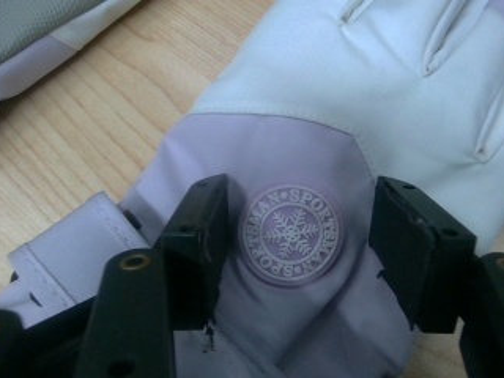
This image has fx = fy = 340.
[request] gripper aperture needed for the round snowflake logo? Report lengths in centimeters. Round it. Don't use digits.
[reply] three centimetres
